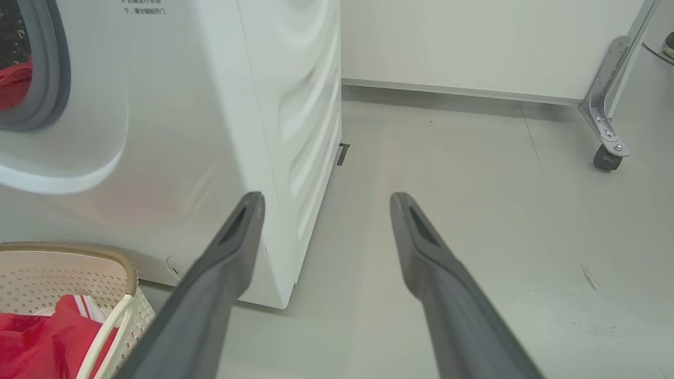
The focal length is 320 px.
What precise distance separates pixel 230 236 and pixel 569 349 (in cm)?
56.4

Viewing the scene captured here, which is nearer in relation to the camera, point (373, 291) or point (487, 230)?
point (373, 291)

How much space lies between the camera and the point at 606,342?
0.470m

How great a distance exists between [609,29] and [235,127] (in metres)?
0.855

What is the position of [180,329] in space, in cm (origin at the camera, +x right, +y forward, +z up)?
(-3.1, 6.0, -2.8)

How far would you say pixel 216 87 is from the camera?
0.738ft

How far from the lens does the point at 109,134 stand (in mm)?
293

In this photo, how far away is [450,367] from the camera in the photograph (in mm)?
65

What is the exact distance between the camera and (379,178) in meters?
0.736

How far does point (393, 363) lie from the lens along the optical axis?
0.447 metres

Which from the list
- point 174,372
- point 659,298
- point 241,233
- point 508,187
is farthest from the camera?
point 508,187

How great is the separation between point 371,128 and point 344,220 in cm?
34.0

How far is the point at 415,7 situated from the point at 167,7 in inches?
27.05

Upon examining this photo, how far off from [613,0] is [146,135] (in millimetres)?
897

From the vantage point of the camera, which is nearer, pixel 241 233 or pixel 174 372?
pixel 174 372

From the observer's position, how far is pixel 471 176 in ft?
2.416

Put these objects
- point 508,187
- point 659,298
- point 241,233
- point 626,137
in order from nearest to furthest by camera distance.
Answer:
point 241,233, point 659,298, point 508,187, point 626,137

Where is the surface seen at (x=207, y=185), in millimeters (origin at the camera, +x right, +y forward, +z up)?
(-125, 296, 4)

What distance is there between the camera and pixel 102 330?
301 mm

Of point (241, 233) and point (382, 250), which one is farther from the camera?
point (382, 250)

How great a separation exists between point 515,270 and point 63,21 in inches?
26.33

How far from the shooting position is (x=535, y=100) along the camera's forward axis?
0.842m

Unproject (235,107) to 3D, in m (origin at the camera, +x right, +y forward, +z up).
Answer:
(-0.083, 0.252, 0.067)
